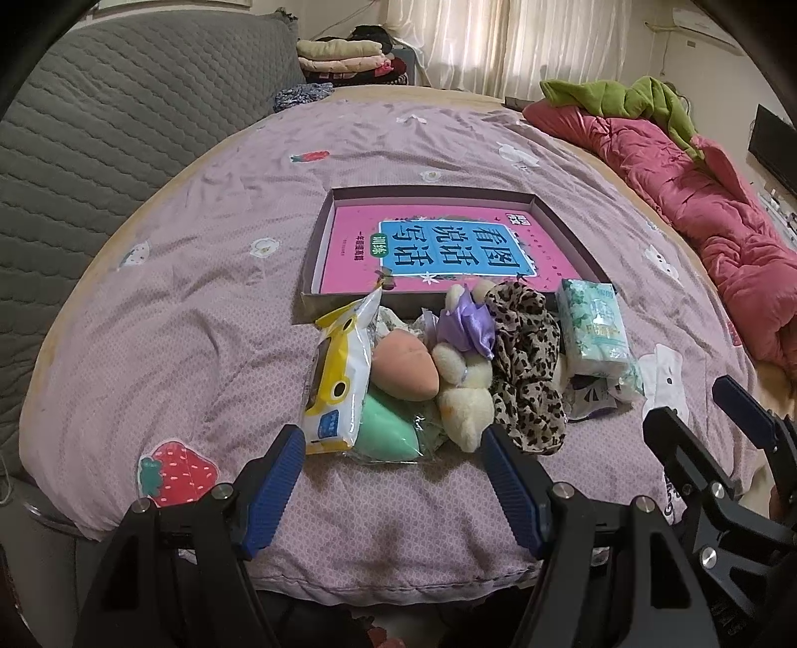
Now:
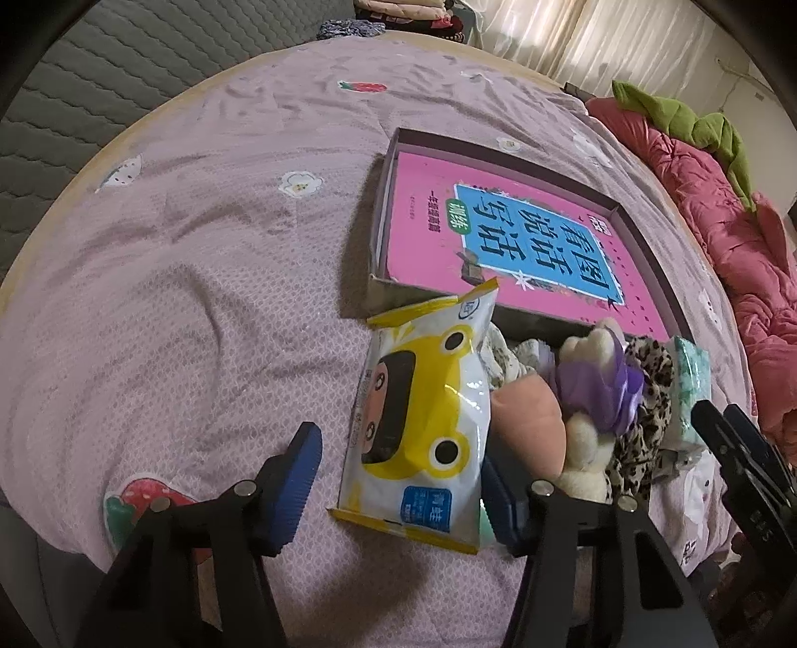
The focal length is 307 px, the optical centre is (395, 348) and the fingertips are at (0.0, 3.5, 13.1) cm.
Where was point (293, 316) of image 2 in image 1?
[261, 328]
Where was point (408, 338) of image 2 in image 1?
[331, 330]
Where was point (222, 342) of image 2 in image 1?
[219, 351]
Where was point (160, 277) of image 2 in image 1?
[177, 320]
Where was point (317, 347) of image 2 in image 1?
[275, 344]
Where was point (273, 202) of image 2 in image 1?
[248, 263]
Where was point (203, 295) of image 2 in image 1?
[206, 326]
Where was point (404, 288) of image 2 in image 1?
[323, 296]
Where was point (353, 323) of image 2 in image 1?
[299, 326]
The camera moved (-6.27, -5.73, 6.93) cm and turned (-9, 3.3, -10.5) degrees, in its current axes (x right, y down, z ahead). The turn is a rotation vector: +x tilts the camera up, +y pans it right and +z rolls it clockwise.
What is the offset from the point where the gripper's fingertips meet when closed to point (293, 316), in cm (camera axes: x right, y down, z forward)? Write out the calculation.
Same point in image 1: (261, 328)
Lens distortion: small
With the camera's turn undone = (261, 328) rotated by (9, -3.3, 10.5) degrees = (246, 250)
Parallax in y = 250 − 316 = -66 px
Pixels from centre = 250 − 348 = -98 px
Depth = (focal length × move down − pixels from centre × move ahead) ÷ parallax = (307 × (-5.73) − (-98) × 6.93) ÷ (-66) = (-1759.11 − (-679.14)) ÷ (-66) = -1079.97 ÷ (-66) = 16.4 cm
Right of the camera ≈ -5.7 cm
Down from the camera ≈ -1.8 cm
Offset = (right, down, depth) − fingertips = (-5.7, -1.8, 16.4) − (0.0, 3.5, 13.1) = (-5.7, -5.3, 3.3) cm
Between the fingers? no
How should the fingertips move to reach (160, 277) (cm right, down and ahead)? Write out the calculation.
Same point in image 1: (177, 320)
Lens distortion: too large to triangulate
Estimated depth ≈ 14.6 cm
Right of the camera ≈ -14.6 cm
Down from the camera ≈ -4.4 cm
Offset = (right, down, depth) − fingertips = (-14.6, -4.4, 14.6) − (0.0, 3.5, 13.1) = (-14.6, -7.9, 1.5) cm
Between the fingers? no
